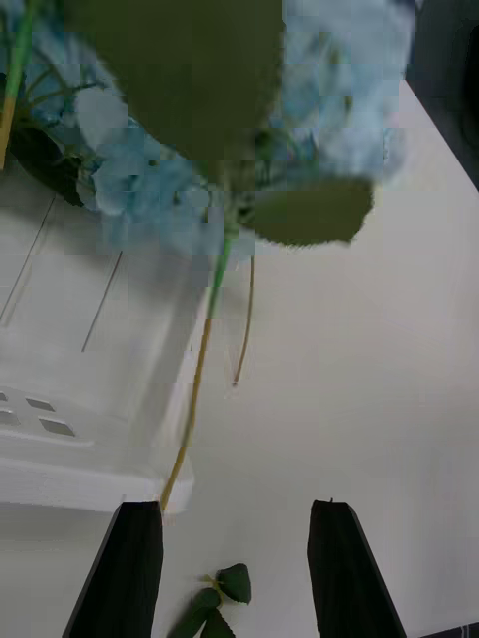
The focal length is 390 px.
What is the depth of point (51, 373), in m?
0.243
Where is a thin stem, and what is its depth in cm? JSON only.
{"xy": [248, 322], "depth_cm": 35.9}
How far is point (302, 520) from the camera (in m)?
0.408
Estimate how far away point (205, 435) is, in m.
0.329
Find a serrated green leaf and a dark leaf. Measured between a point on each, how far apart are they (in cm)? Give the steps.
Serrated green leaf: at (237, 583), depth ≈ 34.2 cm
Dark leaf: at (199, 610), depth ≈ 31.5 cm
Gap across the image ≈ 3.1 cm
Depth gap = 34.2 − 31.5 = 2.7 cm
Distance = √(gap across the image² + depth gap²) = √(3.1² + 2.7²) = 4.1 cm
